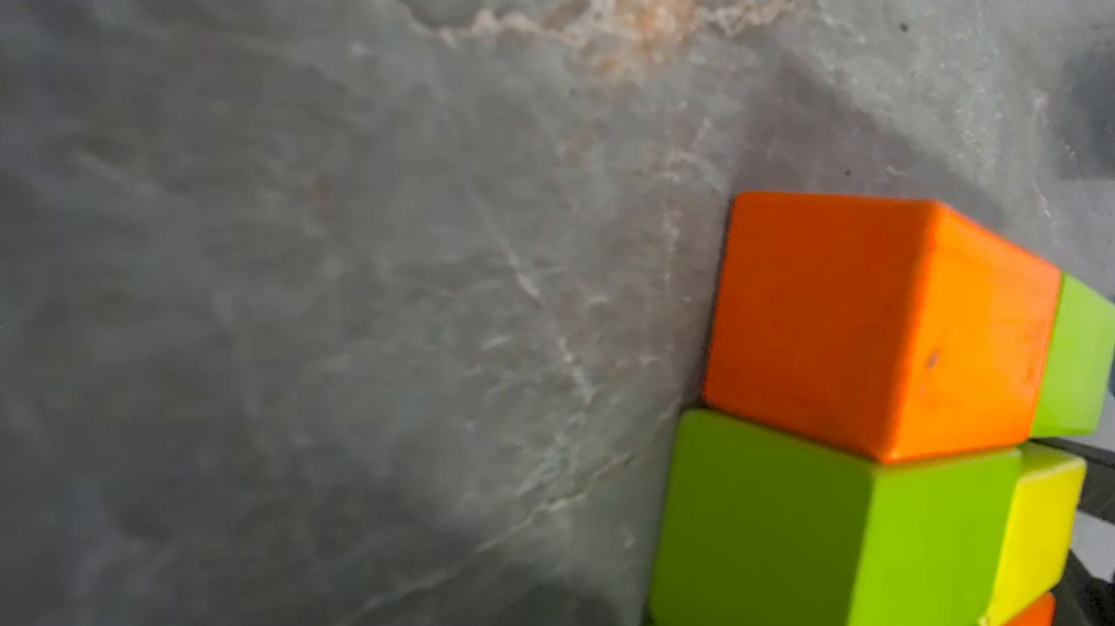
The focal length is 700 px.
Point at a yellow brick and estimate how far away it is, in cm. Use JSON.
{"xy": [1052, 472], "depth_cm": 14.1}
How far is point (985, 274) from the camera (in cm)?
9.3
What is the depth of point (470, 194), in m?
0.07
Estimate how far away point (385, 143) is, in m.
0.06
